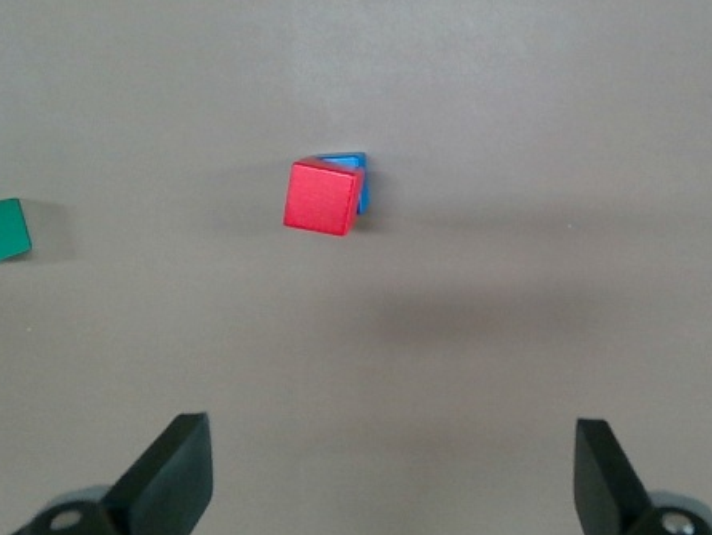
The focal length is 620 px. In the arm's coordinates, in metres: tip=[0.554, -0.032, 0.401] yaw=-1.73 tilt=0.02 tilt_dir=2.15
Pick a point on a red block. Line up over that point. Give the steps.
Red block: pixel (324, 194)
Where the gripper would land: (429, 214)
Gap right in the picture ≈ -0.076 m
Gap up in the picture ≈ 0.030 m
Picture right, in the arm's axes = (cos(yaw), sin(yaw)) = (cos(-1.73), sin(-1.73)) = (-0.159, -0.987)
Picture up, in the arm's axes = (-sin(yaw), cos(yaw)) = (0.987, -0.159)
Move = gap right × picture right + gap up × picture up = -0.076 × (-0.159, -0.987) + 0.030 × (0.987, -0.159) = (0.042, 0.070) m
New position = tip + move = (0.554, -0.032) + (0.042, 0.070) = (0.596, 0.038) m
Length of the move = √(0.042² + 0.070²) = 0.082 m
Lined up before the move (within 0.02 m)? 0.082 ≥ 0.02, so no
